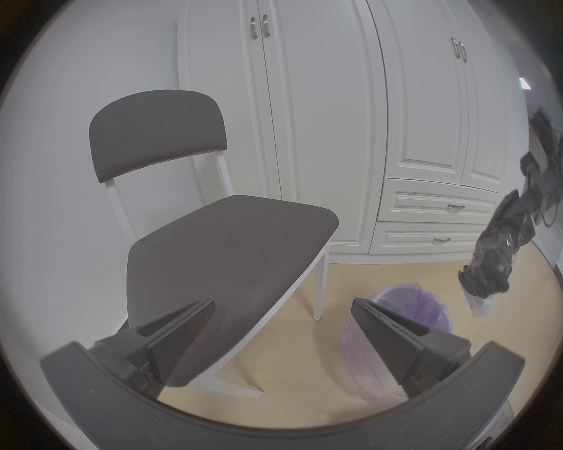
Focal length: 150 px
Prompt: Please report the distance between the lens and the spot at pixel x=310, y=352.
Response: The spot at pixel x=310, y=352 sits about 40.6 cm away.

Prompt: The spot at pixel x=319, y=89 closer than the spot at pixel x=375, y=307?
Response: No.

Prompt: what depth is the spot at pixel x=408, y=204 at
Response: Its depth is about 50.0 cm.

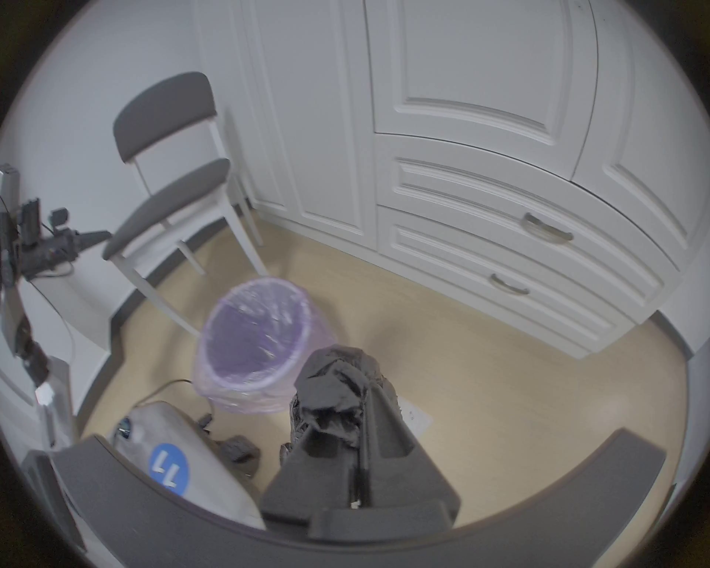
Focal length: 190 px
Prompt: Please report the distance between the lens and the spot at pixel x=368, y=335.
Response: The spot at pixel x=368, y=335 sits about 55.0 cm away.

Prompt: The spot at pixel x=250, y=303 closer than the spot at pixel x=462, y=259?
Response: Yes.

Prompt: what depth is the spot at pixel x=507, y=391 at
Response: Its depth is about 38.7 cm.

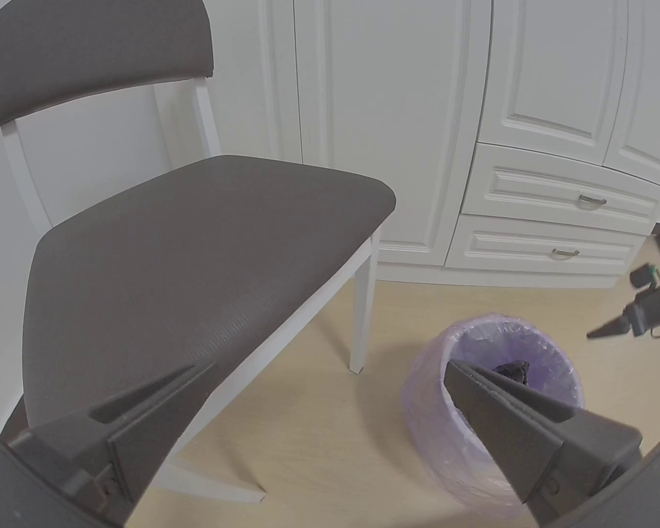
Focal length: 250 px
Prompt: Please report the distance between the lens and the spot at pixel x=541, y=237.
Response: The spot at pixel x=541, y=237 sits about 58.7 cm away.

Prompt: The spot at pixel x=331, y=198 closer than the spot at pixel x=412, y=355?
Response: Yes.

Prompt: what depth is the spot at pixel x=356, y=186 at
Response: Its depth is about 28.0 cm.

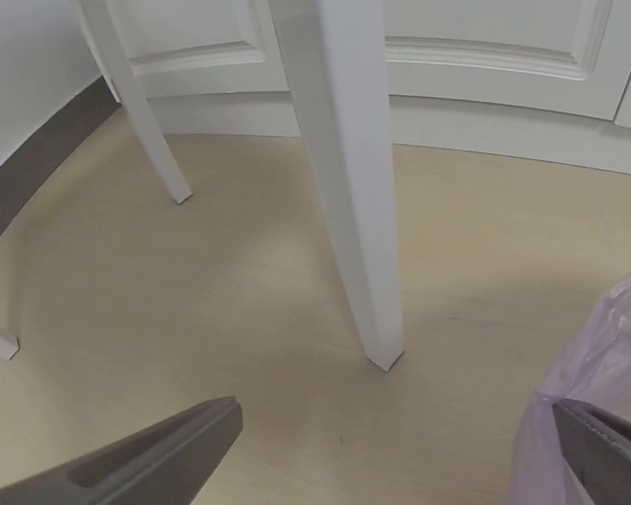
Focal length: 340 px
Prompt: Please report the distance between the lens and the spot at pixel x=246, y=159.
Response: The spot at pixel x=246, y=159 sits about 52.4 cm away.

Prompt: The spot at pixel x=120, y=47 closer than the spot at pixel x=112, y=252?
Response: Yes.

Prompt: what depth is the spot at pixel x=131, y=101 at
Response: Its depth is about 36.6 cm.

